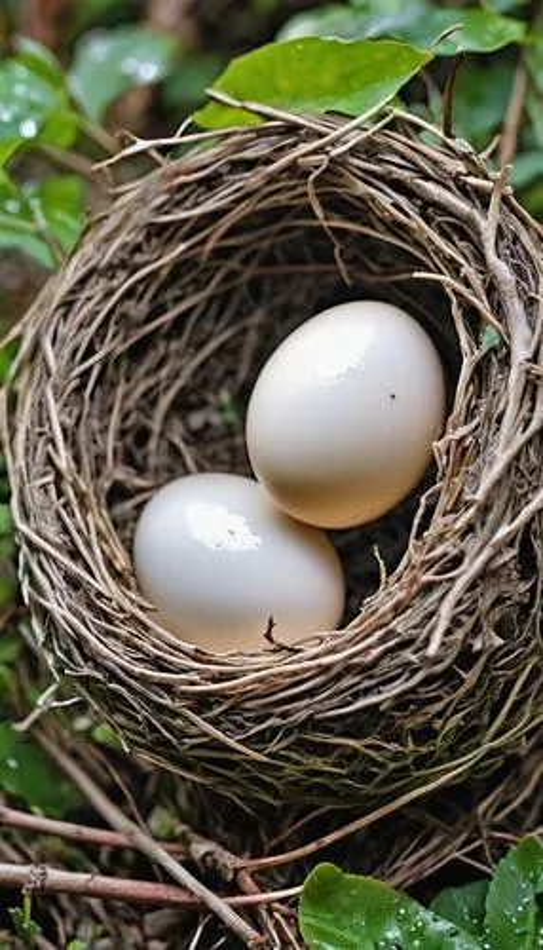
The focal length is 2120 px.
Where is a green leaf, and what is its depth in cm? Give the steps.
Position in the image: (314, 78)
Endpoints: (196, 113), (430, 59)
Size in the image = √((430 - 196)² + (113 - 59)²) = 240 px
True size ≈ 4.1 cm
Distance from the camera = focal length · true size / size in the image = 2120 · 4.1 / 240 = 36.2 cm
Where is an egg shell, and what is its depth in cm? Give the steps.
Position in the image: (346, 415)
Endpoints: (299, 517), (395, 306)
Size in the image = √((395 - 299)² + (517 - 306)²) = 232 px
True size ≈ 3.8 cm
Distance from the camera = focal length · true size / size in the image = 2120 · 3.8 / 232 = 34.7 cm
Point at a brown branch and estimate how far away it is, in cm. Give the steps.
Position in the image: (513, 116)
Endpoints: (502, 168), (523, 59)
Size in the image = √((523 - 502)² + (168 - 59)²) = 111 px
True size ≈ 2.1 cm
Distance from the camera = focal length · true size / size in the image = 2120 · 2.1 / 111 = 40.1 cm
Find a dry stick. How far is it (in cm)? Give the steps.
Position in the image: (359, 821)
Endpoints: (245, 869), (481, 755)
Size in the image = √((481 - 245)² + (869 - 755)²) = 262 px
True size ≈ 4.2 cm
Distance from the camera = focal length · true size / size in the image = 2120 · 4.2 / 262 = 34.0 cm
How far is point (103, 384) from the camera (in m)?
0.377
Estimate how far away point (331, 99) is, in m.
0.361
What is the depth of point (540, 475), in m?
0.330
